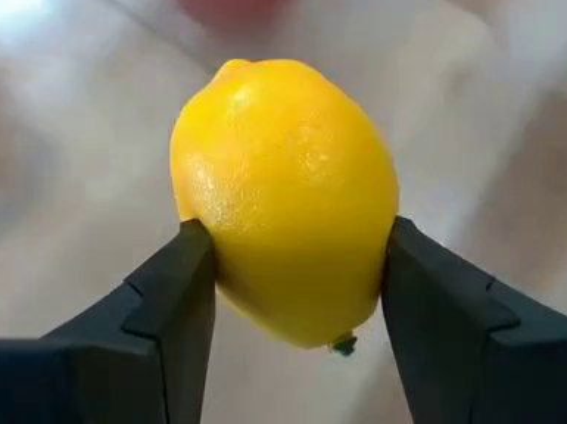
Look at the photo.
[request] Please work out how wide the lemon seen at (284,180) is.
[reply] My estimate is 2.3 in.
